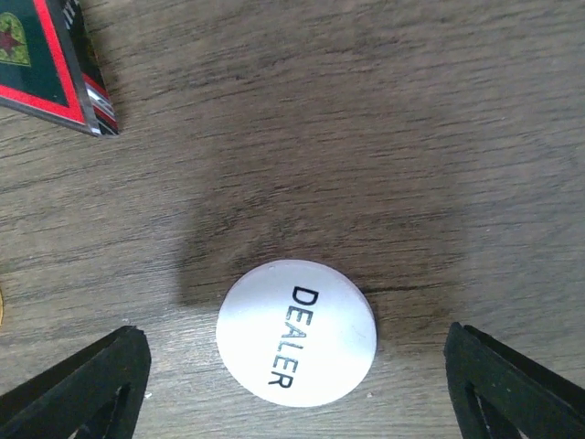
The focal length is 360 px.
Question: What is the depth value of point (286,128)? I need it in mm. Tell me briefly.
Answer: Estimated at 93 mm.

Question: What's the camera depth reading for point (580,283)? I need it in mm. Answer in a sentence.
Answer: The camera is 95 mm from point (580,283).

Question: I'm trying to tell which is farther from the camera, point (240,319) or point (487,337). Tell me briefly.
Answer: Looks like point (240,319).

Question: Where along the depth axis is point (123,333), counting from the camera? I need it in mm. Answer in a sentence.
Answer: It's roughly 88 mm from the lens.

